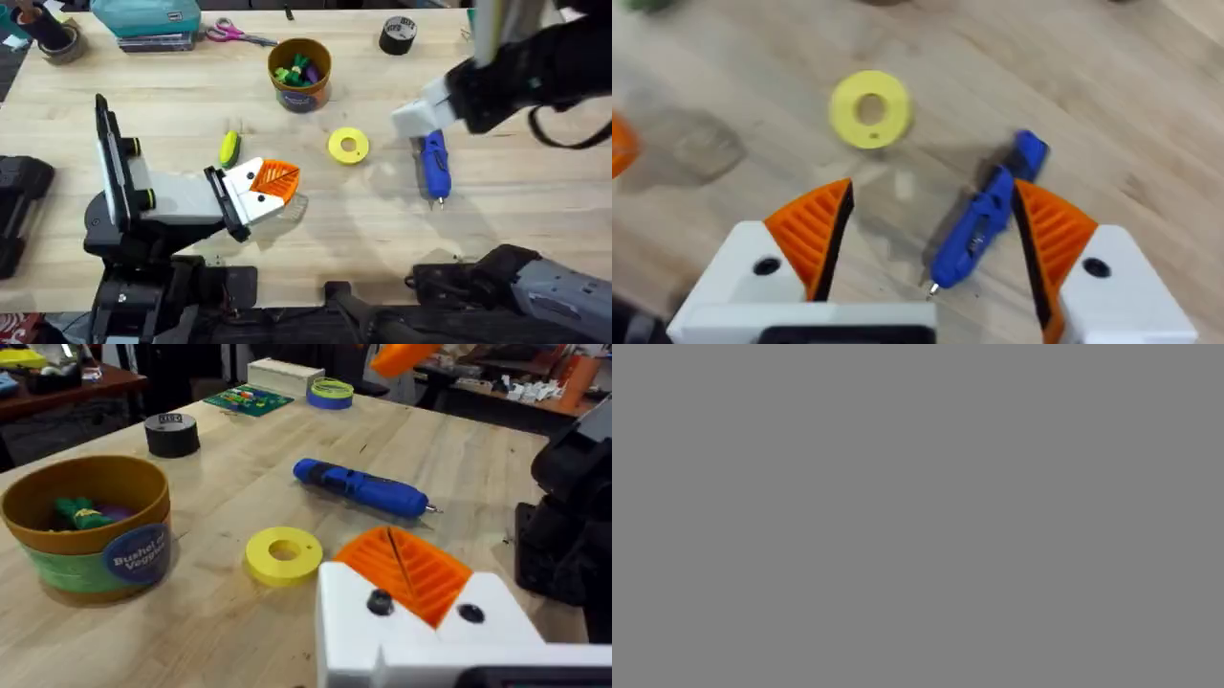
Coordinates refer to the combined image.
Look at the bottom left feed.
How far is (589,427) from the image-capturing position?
1.174 feet

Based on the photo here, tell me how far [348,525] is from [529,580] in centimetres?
22.2

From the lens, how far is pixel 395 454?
2.208 feet

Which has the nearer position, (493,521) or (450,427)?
(493,521)

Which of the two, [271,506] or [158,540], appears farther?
[271,506]

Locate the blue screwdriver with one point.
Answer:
(361, 487)

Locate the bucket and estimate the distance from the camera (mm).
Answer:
(91, 550), 285 mm

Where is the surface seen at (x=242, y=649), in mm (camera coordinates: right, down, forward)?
(-54, 116, 311)

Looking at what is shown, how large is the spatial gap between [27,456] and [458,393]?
2.733 meters

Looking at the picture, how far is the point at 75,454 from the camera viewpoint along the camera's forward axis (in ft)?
1.879

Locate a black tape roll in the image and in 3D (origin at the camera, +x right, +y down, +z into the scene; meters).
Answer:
(172, 435), at (-0.214, -0.138, 0.570)

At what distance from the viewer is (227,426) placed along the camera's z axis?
0.721 m

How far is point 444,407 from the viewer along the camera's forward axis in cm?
201.8

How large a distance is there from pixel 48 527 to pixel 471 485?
1.959 ft

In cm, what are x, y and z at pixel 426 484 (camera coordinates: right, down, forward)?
(20.5, -5.8, 58.3)

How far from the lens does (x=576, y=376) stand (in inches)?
62.16

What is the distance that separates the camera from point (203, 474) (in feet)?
1.821

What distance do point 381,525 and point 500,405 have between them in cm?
177.8

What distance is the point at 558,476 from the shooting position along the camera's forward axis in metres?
0.372

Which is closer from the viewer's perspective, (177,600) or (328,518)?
(177,600)
